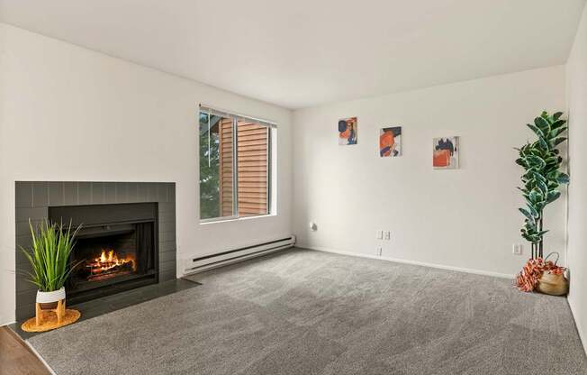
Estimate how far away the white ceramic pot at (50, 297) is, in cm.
271.9
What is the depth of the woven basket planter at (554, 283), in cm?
336.1
